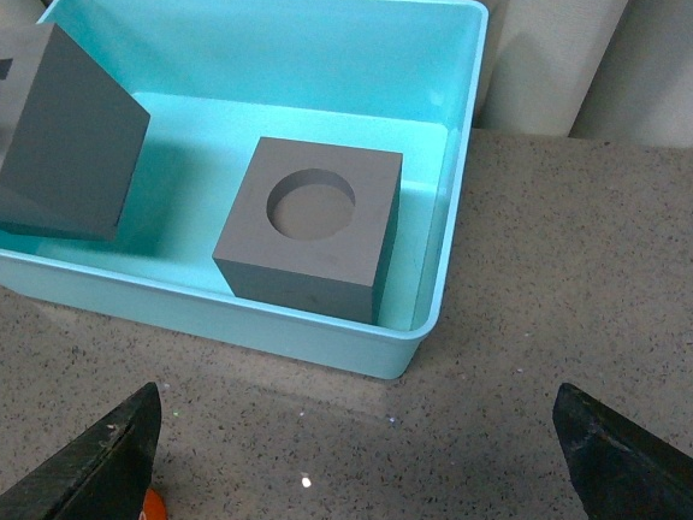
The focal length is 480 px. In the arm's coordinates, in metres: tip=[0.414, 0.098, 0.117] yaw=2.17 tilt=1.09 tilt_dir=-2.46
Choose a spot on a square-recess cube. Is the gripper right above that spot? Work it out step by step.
Square-recess cube: at (36, 159)
Going straight down, the gripper lands at: (370, 514)
Offset right in the picture ≈ -0.167 m
Offset up in the picture ≈ 0.159 m
Picture right, in the arm's axes = (cos(yaw), sin(yaw)) = (cos(2.17), sin(2.17)) = (-0.564, 0.826)
Picture up, in the arm's axes = (-sin(yaw), cos(yaw)) = (-0.826, -0.564)
Move = offset right × picture right + offset up × picture up = -0.167 × (-0.564, 0.826) + 0.159 × (-0.826, -0.564) = (-0.037, -0.228) m
Goal = tip + move = (0.414, 0.098) + (-0.037, -0.228) = (0.377, -0.130) m
Distance to move = √((-0.037)² + (-0.228)²) = 0.231 m
Lined up (within 0.02 m)? 0.231 ≥ 0.02, so no
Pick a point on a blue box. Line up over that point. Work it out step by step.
Blue box: at (375, 72)
Going straight down, the gripper lands at: (370, 514)
Offset right in the picture ≈ 0.023 m
Offset up in the picture ≈ 0.299 m
Picture right, in the arm's axes = (cos(yaw), sin(yaw)) = (cos(2.17), sin(2.17)) = (-0.564, 0.826)
Picture up, in the arm's axes = (-sin(yaw), cos(yaw)) = (-0.826, -0.564)
Move = offset right × picture right + offset up × picture up = 0.023 × (-0.564, 0.826) + 0.299 × (-0.826, -0.564) = (-0.260, -0.150) m
Goal = tip + move = (0.414, 0.098) + (-0.260, -0.150) = (0.154, -0.052) m
Distance to move = √((-0.260)² + (-0.150)²) = 0.300 m
Already lined up (within 0.02 m)? 0.300 ≥ 0.02, so no
